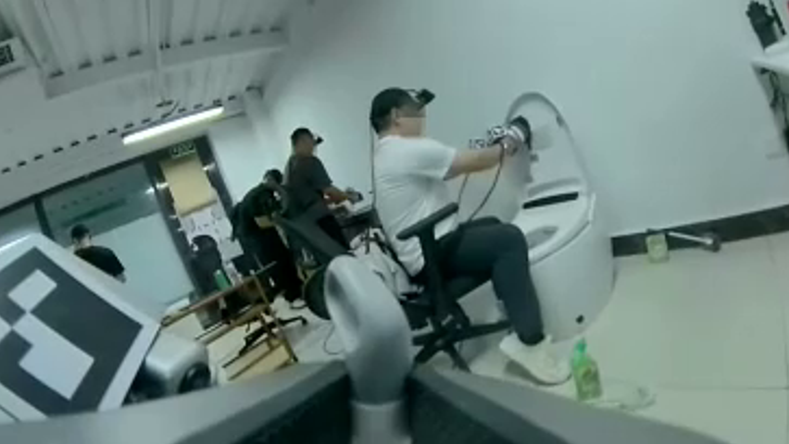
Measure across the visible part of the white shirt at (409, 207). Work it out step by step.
Actual size ≈ 49.1 cm
Edges: (404, 265), (416, 137)
Size in the image = √((416 - 404)² + (265 - 137)²) = 129 px
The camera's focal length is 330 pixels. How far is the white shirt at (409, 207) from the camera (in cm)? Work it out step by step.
Depth = focal length · actual size / size in the image = 330 · 49.1 / 129 = 125.6 cm
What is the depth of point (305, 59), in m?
3.24
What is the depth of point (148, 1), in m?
2.03
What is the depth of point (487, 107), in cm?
190.5
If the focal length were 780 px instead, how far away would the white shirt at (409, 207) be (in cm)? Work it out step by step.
Depth = focal length · actual size / size in the image = 780 · 49.1 / 129 = 296.9 cm
